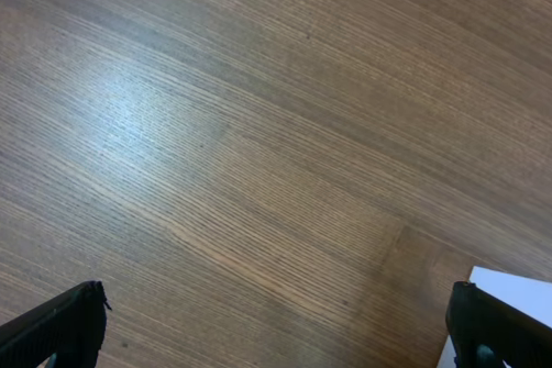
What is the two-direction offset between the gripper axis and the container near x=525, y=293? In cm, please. It's 16.1 cm right and 10.0 cm down.
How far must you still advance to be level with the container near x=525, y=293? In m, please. 0.103 m.
